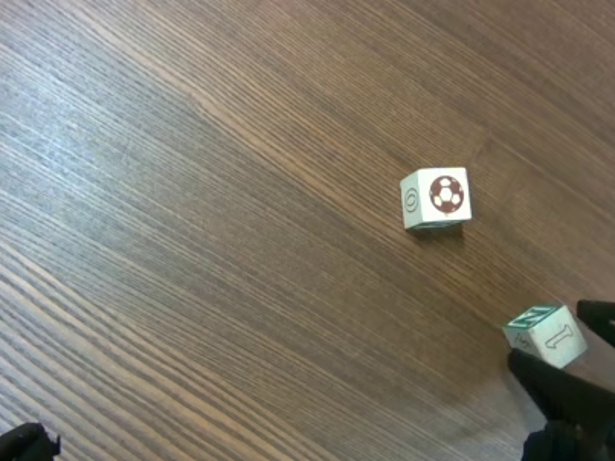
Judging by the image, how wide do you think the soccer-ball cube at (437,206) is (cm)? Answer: 3.6 cm.
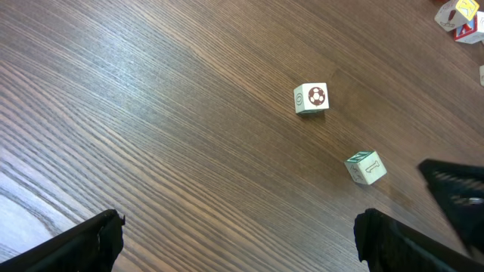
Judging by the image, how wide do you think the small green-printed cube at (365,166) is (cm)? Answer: 3.9 cm.
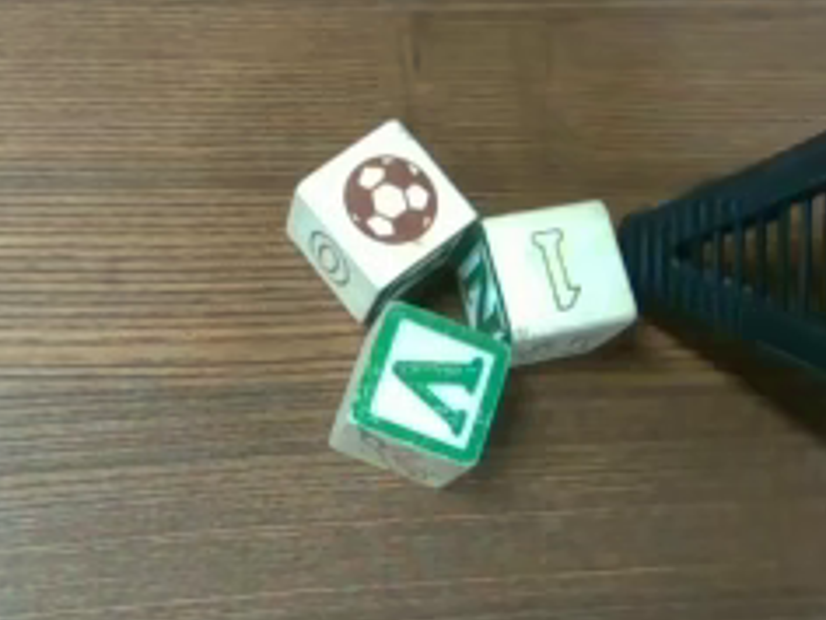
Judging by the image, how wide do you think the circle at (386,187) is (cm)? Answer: 2.1 cm.
